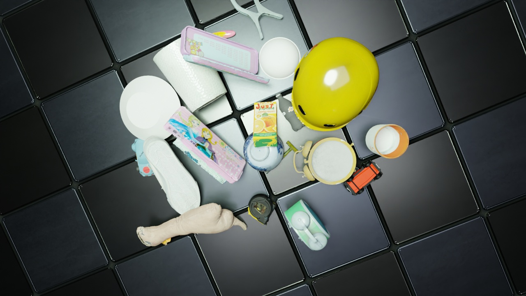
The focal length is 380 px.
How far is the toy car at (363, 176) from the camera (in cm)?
98.8
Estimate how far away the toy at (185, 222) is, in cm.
101.5
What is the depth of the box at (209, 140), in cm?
98.1
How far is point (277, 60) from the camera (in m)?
0.961
